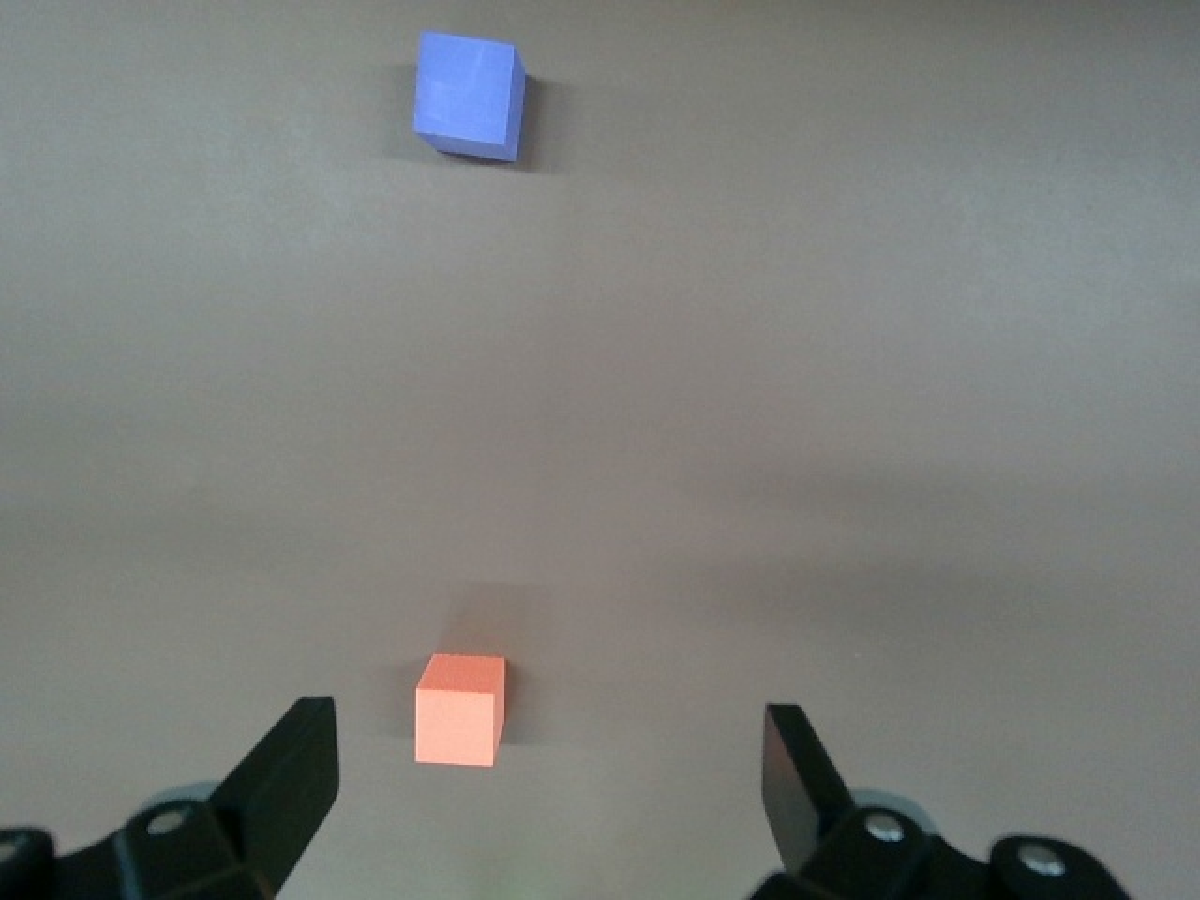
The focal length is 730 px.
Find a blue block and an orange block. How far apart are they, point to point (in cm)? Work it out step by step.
Blue block: pixel (469, 75), depth ≈ 45.3 cm
Orange block: pixel (460, 689), depth ≈ 55.8 cm
Difference in the image plane ≈ 42.0 cm
Depth difference = 55.8 - 45.3 = 10.5 cm
Total distance = √(difference in the image plane² + depth difference²) = √(42.0² + 10.5²) = 43.3 cm
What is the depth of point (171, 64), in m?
0.506
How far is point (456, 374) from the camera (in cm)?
55.3
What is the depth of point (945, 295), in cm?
54.1
